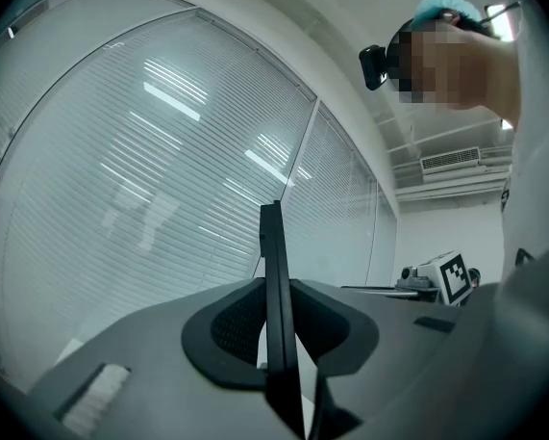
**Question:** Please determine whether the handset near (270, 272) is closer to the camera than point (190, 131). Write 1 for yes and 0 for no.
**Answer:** 1

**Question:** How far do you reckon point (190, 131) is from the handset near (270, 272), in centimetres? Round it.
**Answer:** 54

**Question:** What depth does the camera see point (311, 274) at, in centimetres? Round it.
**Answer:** 71

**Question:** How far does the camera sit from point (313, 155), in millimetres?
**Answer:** 775

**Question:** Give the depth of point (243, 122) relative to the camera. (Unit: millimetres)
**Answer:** 528

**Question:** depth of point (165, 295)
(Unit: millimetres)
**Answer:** 362

